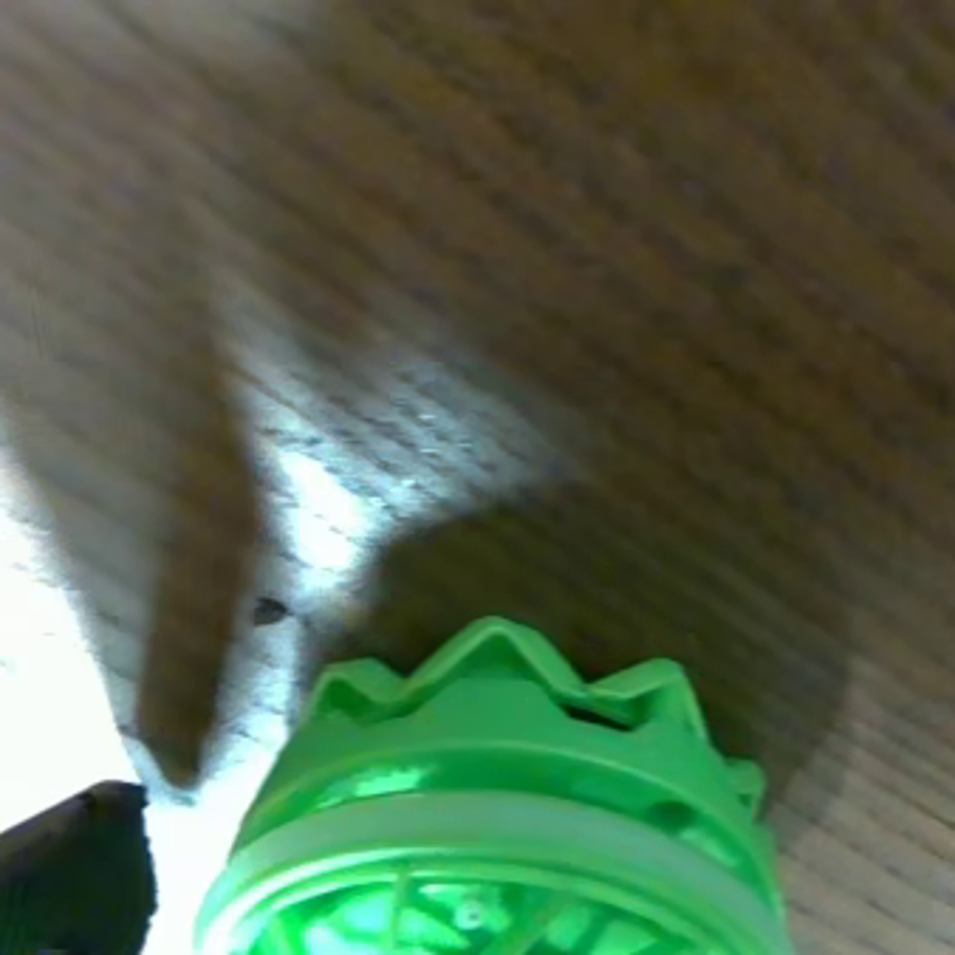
<question>What lateral offset do the fingertips have to make up to be aligned with the green toy near (495, 846)?</question>
<answer>Around 0.5 cm left.</answer>
